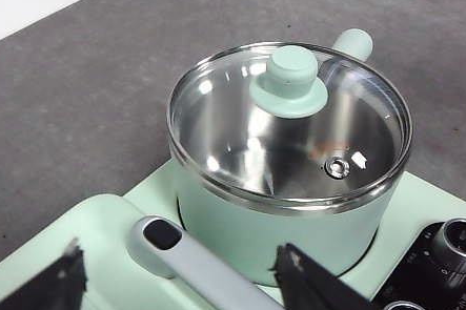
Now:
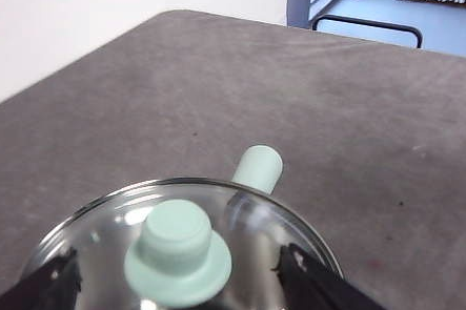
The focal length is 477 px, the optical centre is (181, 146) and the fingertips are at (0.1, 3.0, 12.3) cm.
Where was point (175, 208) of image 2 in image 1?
[293, 49]
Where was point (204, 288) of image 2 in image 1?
[306, 108]
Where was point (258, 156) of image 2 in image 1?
[353, 36]
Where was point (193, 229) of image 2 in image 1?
[305, 64]
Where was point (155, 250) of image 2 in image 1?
[275, 75]
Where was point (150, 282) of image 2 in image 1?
[267, 100]
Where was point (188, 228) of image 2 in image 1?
[301, 63]
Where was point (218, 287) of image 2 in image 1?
[316, 109]
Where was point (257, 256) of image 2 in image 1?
[343, 104]
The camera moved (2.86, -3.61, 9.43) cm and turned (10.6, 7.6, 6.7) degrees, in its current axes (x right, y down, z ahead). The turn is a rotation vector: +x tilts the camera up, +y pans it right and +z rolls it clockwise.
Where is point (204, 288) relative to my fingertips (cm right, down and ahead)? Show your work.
In image 1: (306, 108)
Lens distortion: small
Without the rotation = (306, 108) rotated by (-10.6, -7.6, -6.7) degrees = (240, 186)
Shift in y = 186 - 288 = -102 px
Pixels from centre = 186 - 146 = 40 px
Depth = (focal length · move down - pixels from centre · move ahead) / shift = (477 · (-3.61) - 40 · 9.43) / (-102) = (-1721.97 - 377.2) / (-102) = -2099.17 / (-102) = 20.6 cm
Right of the camera = (x - centre x) · depth / focal length = (204 - 181) · 20.6 / 477 = 1.0 cm
Down from the camera = (y - centre y) · depth / focal length = (288 - 146) · 20.6 / 477 = 6.1 cm
From the fingertips = (right, down, depth) - fingertips = (1.0, 6.1, 20.6) - (0.1, 3.0, 12.3) = (0.9, 3.1, 8.3) cm
Between the fingers? no
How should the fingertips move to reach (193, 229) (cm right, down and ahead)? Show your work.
In image 1: (305, 64)
Lens distortion: small
Without the rotation = (305, 64) rotated by (-10.6, -7.6, -6.7) degrees = (233, 144)
Shift in y = 144 - 229 = -85 px
Pixels from centre = 144 - 146 = -2 px
Depth = (focal length · move down - pixels from centre · move ahead) / shift = (477 · (-3.61) - (-2) · 9.43) / (-85) = (-1721.97 - (-18.86)) / (-85) = -1703.11 / (-85) = 20.0 cm
Right of the camera = (x - centre x) · depth / focal length = (193 - 181) · 20.0 / 477 = 0.5 cm
Down from the camera = (y - centre y) · depth / focal length = (229 - 146) · 20.0 / 477 = 3.5 cm
From the fingertips = (right, down, depth) - fingertips = (0.5, 3.5, 20.0) - (0.1, 3.0, 12.3) = (0.4, 0.5, 7.7) cm
Between the fingers? no
